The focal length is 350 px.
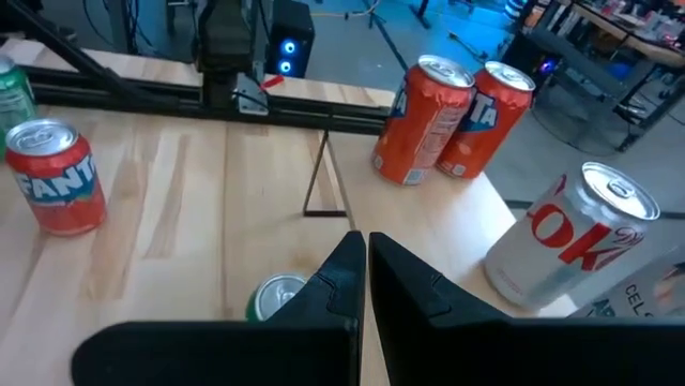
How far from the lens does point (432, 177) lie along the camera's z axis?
15.79 inches

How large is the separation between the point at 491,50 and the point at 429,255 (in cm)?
443.5

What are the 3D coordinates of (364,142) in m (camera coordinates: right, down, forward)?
(0.030, -0.056, 0.416)

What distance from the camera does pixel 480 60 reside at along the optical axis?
147.54 inches

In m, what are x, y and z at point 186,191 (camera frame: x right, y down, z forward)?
(-0.211, 0.003, 0.481)

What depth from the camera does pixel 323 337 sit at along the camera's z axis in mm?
35

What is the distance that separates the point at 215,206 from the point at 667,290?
452 mm

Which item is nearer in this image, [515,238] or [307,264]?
[515,238]

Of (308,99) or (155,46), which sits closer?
(308,99)

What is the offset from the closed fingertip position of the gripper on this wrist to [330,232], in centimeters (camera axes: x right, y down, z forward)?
(-2.4, 4.2, 38.6)

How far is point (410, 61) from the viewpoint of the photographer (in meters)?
3.226

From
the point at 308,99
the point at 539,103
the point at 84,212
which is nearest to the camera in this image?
the point at 84,212

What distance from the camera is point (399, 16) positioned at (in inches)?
163.07

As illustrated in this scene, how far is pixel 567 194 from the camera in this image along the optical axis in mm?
244

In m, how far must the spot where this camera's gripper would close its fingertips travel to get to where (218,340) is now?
0.077

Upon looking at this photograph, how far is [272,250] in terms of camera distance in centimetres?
44.8

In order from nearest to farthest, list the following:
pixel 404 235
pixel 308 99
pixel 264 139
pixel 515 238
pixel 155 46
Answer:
pixel 515 238
pixel 404 235
pixel 264 139
pixel 308 99
pixel 155 46

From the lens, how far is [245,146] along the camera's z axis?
22.75 inches

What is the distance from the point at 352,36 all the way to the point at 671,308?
3562 mm

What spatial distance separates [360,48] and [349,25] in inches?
22.32

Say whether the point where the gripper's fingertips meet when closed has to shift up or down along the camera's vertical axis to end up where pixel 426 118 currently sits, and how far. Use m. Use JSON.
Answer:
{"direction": "up", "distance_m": 0.082}

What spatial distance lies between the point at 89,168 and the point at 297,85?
48.0 cm

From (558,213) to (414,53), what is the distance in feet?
11.429

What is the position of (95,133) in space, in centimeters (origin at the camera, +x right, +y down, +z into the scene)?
(-36.2, -8.3, 51.2)

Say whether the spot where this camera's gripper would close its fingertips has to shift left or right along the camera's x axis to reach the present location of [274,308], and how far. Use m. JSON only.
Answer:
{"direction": "left", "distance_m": 0.061}

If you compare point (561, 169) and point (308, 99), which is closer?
point (308, 99)

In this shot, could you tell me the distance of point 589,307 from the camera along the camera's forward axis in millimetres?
227
